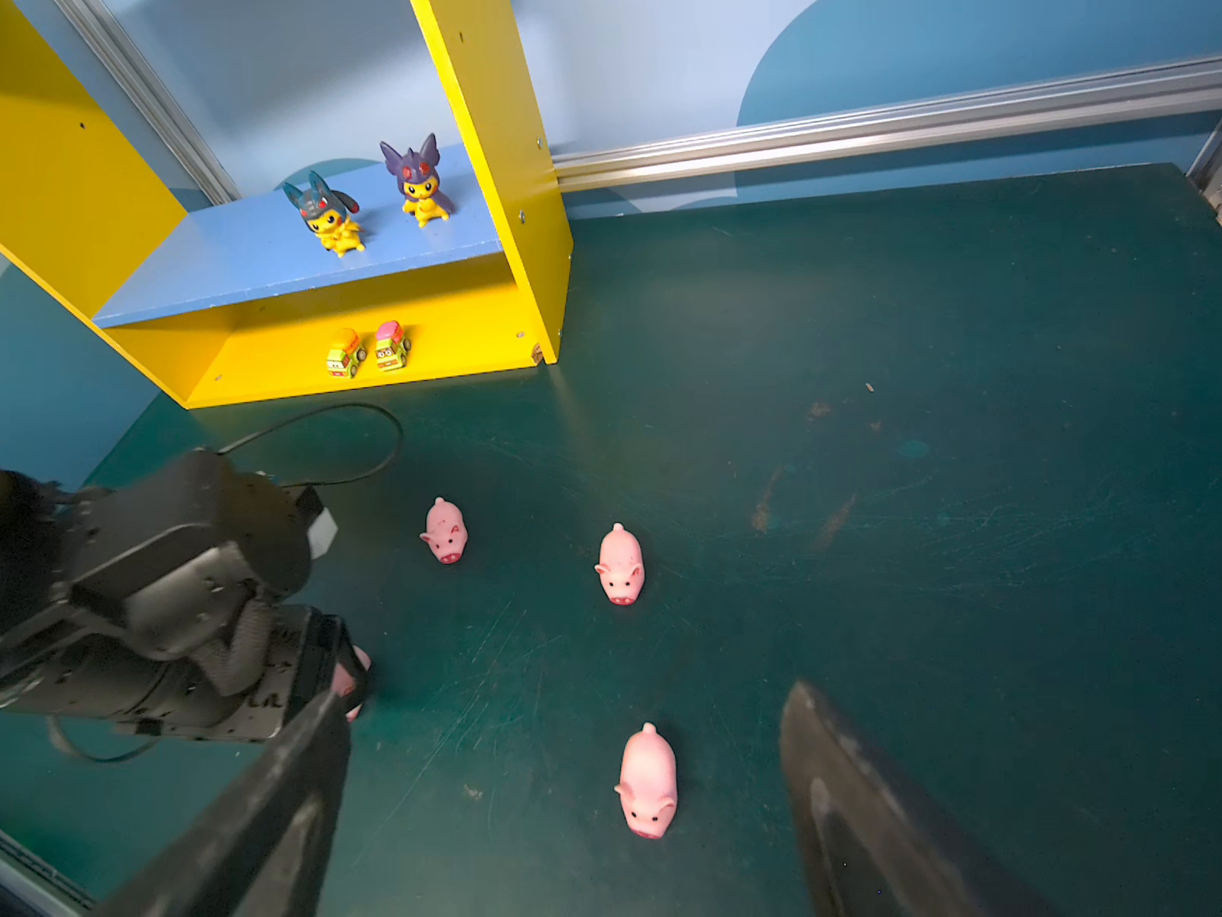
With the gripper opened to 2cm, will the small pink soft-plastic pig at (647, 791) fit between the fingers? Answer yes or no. No
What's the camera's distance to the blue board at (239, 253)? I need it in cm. 56.6
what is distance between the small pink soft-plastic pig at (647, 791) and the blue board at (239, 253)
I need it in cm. 60.9
